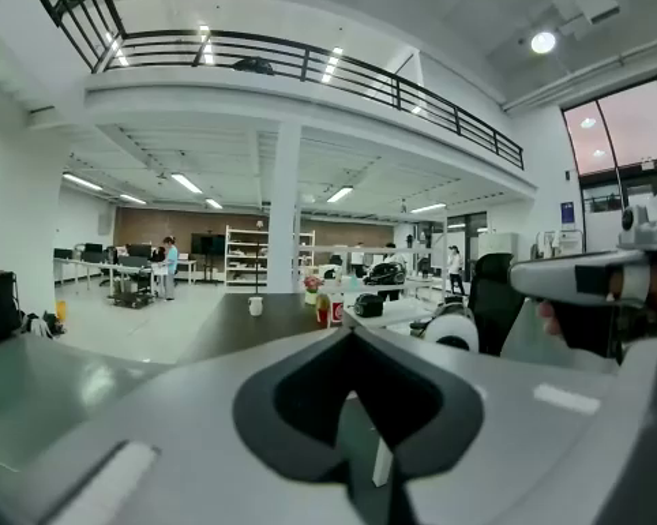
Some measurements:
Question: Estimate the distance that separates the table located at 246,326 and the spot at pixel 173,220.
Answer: A string stretched from the table located at 246,326 to the spot at pixel 173,220 would measure 6.3 meters.

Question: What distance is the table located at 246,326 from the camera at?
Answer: The depth of the table located at 246,326 is 1.0 meters.

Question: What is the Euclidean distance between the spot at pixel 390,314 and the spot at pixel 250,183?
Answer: Going straight from the spot at pixel 390,314 to the spot at pixel 250,183 covers 4.1 meters.

